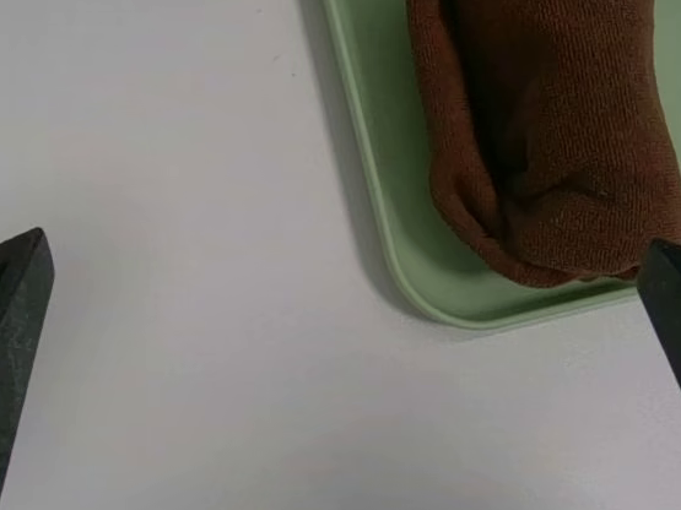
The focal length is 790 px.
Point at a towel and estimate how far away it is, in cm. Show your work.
Pixel: (549, 82)
Edges: (424, 111), (655, 75)
Size in pixels = sqrt((655 - 424)^2 + (111 - 75)^2) = 234 px
Actual size: about 7.3 cm
Distance = focal length * actual size / size in pixels = 790 * 7.3 / 234 = 24.6 cm
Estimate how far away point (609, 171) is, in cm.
23.7
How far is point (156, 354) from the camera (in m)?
0.279
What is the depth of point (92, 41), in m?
0.288
